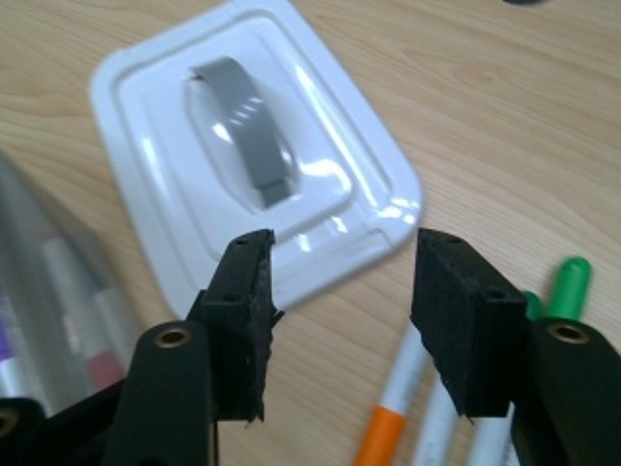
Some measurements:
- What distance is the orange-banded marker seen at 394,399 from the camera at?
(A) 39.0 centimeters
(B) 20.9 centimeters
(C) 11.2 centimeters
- (B) 20.9 centimeters
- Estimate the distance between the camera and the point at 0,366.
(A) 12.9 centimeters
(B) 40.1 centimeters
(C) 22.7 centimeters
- (C) 22.7 centimeters
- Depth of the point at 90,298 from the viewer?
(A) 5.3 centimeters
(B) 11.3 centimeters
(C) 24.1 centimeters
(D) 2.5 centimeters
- (C) 24.1 centimeters
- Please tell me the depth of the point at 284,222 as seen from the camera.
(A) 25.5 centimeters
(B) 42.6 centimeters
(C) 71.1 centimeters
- (A) 25.5 centimeters
